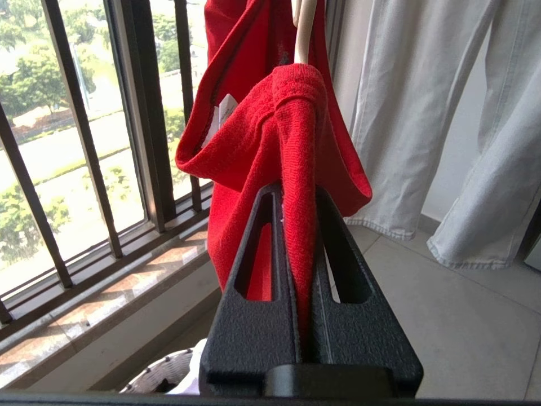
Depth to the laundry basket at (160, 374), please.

~68.2 cm

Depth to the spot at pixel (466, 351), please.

~110.1 cm

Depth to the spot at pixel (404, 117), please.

~76.1 cm

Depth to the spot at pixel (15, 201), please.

~70.9 cm

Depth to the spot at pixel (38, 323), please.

~76.9 cm

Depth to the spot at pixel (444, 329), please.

~115.4 cm

